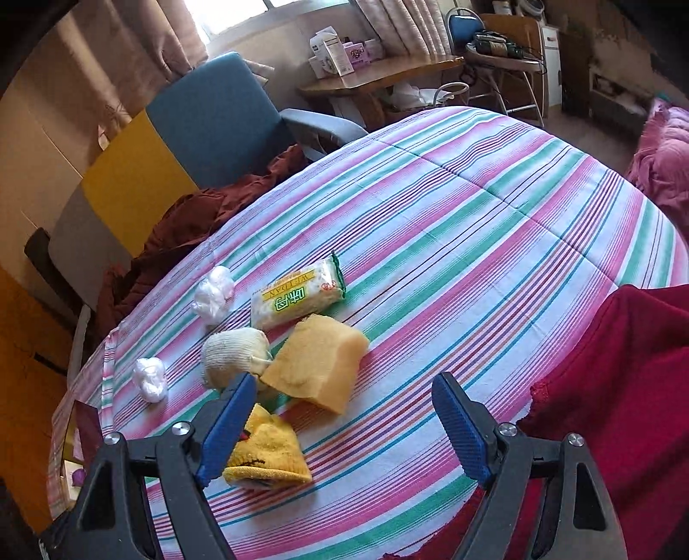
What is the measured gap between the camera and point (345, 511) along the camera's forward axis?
145mm

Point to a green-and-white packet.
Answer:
(297, 298)

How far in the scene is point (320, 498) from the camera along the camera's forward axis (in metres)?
0.155

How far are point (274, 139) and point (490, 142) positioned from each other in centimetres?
73.6

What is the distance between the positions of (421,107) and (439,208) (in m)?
0.719

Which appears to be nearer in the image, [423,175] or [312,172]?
[423,175]

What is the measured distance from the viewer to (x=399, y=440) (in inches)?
6.38

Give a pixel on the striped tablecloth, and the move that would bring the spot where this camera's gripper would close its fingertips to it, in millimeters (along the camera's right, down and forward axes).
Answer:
[473,224], offset (130, -114, 106)

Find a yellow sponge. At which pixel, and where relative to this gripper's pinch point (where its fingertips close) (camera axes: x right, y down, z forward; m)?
[317, 365], offset (-0.019, 0.007, 0.049)

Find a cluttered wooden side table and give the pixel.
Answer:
[380,68]

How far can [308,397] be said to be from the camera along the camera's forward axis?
0.168m

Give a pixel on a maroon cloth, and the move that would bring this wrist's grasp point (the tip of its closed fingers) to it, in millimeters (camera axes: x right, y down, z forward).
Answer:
(195, 224), offset (-313, -200, 351)

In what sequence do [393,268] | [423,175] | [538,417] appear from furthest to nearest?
[423,175] → [393,268] → [538,417]

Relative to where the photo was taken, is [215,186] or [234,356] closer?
[234,356]

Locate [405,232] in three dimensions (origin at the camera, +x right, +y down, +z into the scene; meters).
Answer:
(0.064, -0.072, 0.261)

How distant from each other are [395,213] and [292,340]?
0.586 feet

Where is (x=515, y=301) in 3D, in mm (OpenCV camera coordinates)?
(138, -1, 181)

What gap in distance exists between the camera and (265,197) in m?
0.416

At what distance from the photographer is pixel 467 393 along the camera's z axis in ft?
0.531

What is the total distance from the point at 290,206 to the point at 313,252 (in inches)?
4.57

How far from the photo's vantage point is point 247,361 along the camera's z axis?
201mm

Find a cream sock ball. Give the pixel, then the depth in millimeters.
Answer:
(233, 358), 203 millimeters

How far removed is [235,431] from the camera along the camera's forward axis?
0.086m
